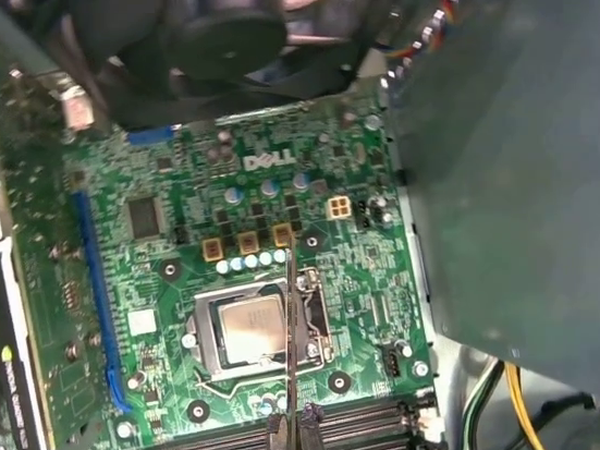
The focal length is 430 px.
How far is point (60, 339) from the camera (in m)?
0.169
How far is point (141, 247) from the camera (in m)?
0.225
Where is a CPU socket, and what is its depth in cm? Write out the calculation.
Position in the image: (239, 323)
Edges: (234, 287), (249, 376)
Span in pixels = √((249 − 234)² + (376 − 287)²) = 90 px
Actual span ≈ 4.6 cm
Depth = focal length × actual span ÷ span in pixels = 430 × 4.6 ÷ 90 = 22.0 cm
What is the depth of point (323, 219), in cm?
22.7
